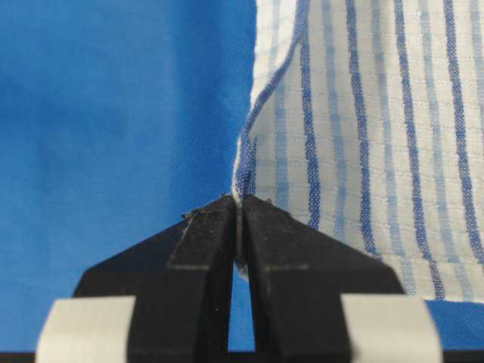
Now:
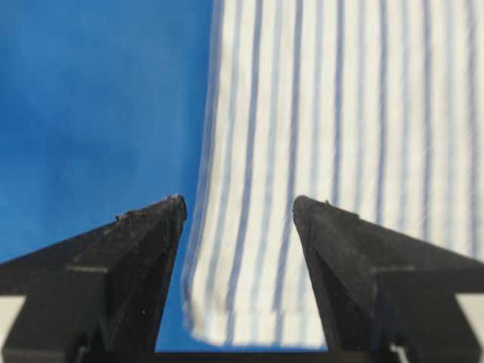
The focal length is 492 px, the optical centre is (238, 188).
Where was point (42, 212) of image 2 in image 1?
[32, 180]
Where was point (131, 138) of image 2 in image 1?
[122, 89]
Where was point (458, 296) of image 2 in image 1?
on the gripper
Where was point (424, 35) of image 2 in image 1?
out of view
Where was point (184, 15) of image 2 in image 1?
out of view
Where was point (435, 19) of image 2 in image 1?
out of view
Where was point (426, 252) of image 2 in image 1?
on the gripper
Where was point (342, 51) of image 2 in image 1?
out of view
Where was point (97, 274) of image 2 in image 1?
on the gripper
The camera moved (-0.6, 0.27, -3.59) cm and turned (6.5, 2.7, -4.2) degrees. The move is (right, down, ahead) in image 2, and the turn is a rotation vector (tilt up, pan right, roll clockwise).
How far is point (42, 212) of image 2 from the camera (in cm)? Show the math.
In image 1: (32, 180)
Lens distortion: small
Without the rotation = (32, 180) rotated by (-6.5, -2.7, 4.2) degrees = (3, 220)
Parallax in x = 3 − 42 = -39 px
Pixels from centre = 3 − 238 = -235 px
Depth = (focal length × move right − pixels from centre × move ahead) ÷ parallax = (492 × (-0.6) − (-235) × (-3.59)) ÷ (-39) = (-295.2 − 843.65) ÷ (-39) = -1138.85 ÷ (-39) = 29.2 cm
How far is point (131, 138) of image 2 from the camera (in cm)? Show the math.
In image 1: (122, 89)
Lens distortion: small
Without the rotation = (122, 89) rotated by (-6.5, -2.7, 4.2) degrees = (105, 136)
Parallax in x = 105 − 131 = -26 px
Pixels from centre = 105 − 238 = -133 px
Depth = (focal length × move right − pixels from centre × move ahead) ÷ parallax = (492 × (-0.6) − (-133) × (-3.59)) ÷ (-26) = (-295.2 − 477.47) ÷ (-26) = -772.67 ÷ (-26) = 29.7 cm
